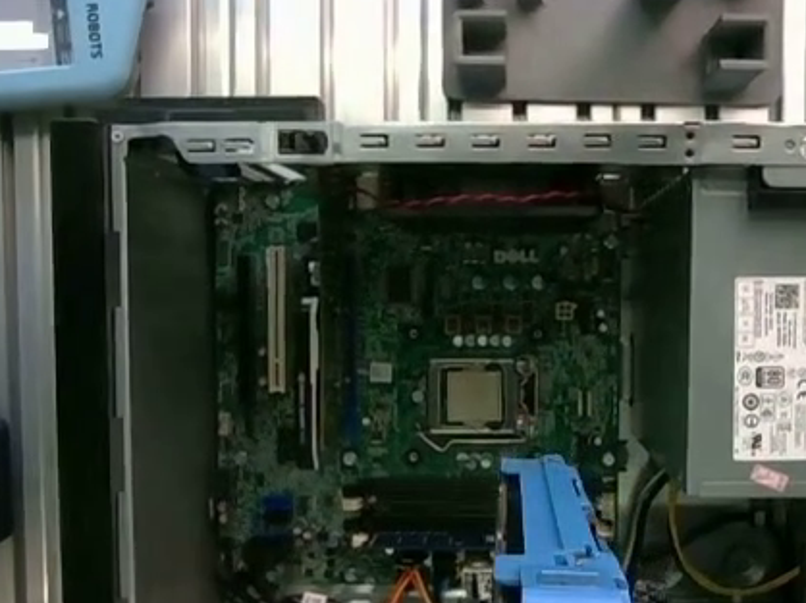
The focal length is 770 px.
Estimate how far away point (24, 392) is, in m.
0.47
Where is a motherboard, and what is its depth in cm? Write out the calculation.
Pixel: (405, 349)
Endpoints: (218, 383), (619, 383)
Size in the image = 619 - 218 = 401 px
Physical size ≈ 24.2 cm
Depth = focal length · physical size / size in the image = 770 · 24.2 / 401 = 46.5 cm
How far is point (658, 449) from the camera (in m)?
0.39
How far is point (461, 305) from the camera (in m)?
0.46
